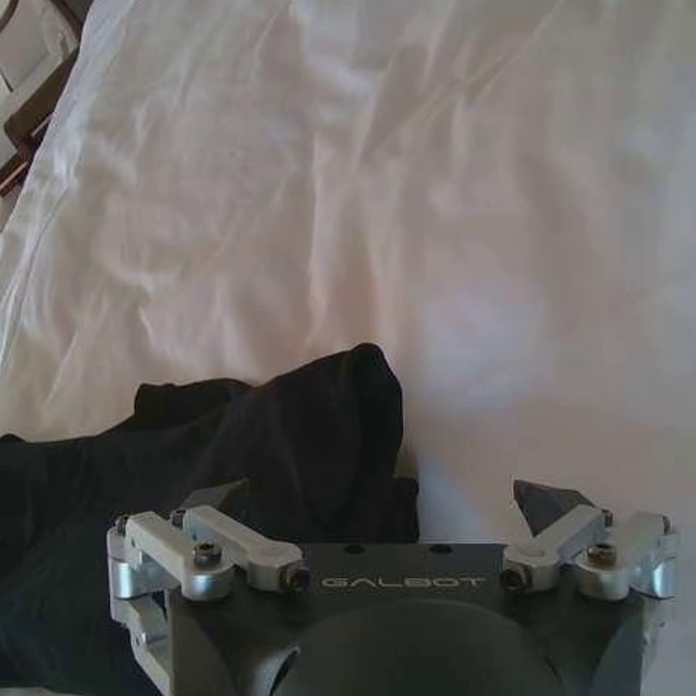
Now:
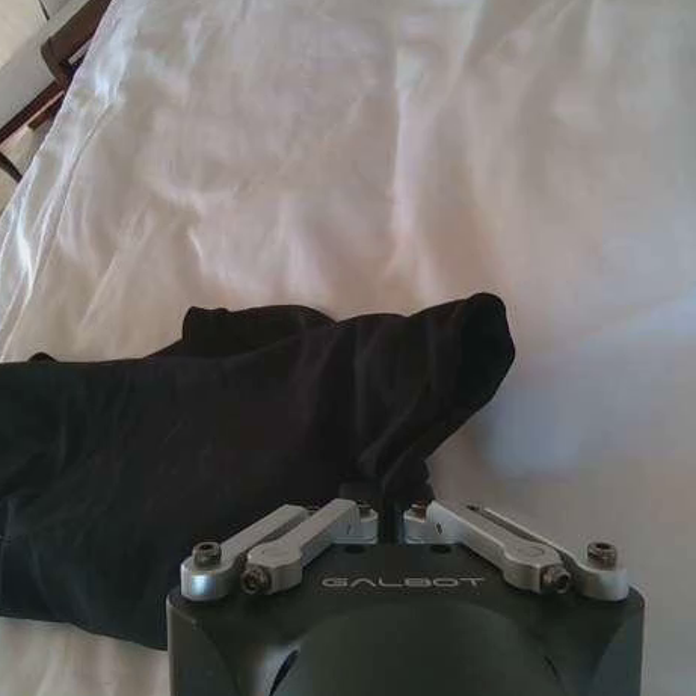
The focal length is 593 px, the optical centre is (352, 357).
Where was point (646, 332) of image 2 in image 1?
[500, 393]
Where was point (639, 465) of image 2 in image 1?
[495, 507]
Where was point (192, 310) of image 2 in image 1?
[142, 386]
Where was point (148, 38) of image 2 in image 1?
[100, 123]
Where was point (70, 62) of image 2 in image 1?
[32, 136]
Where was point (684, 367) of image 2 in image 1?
[527, 421]
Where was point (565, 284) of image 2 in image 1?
[441, 352]
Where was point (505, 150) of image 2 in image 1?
[394, 234]
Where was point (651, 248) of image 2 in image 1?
[503, 320]
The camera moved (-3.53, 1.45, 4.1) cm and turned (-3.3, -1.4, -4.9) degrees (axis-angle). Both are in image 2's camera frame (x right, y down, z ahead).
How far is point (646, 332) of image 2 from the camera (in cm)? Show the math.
Match in image 1: (500, 393)
Lens distortion: small
Corrected for the turn = (500, 393) rotated by (3.3, 1.4, 4.9) degrees = (513, 372)
Parallax in x = 513 − 646 = -133 px
Pixels from centre = 513 − 352 = 161 px
Depth = (focal length × move right − pixels from centre × move ahead) / parallax = (593 × (-3.53) − 161 × 4.1) / (-133) = (-2093.29 − 660.1) / (-133) = -2753.39 / (-133) = 20.7 cm
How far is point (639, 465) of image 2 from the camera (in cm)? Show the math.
Match in image 1: (495, 507)
Lens distortion: small
Corrected for the turn = (495, 507) rotated by (3.3, 1.4, 4.9) degrees = (497, 484)
Parallax in x = 497 − 639 = -142 px
Pixels from centre = 497 − 352 = 145 px
Depth = (focal length × move right − pixels from centre × move ahead) / parallax = (593 × (-3.53) − 145 × 4.1) / (-142) = (-2093.29 − 594.5) / (-142) = -2687.79 / (-142) = 18.9 cm
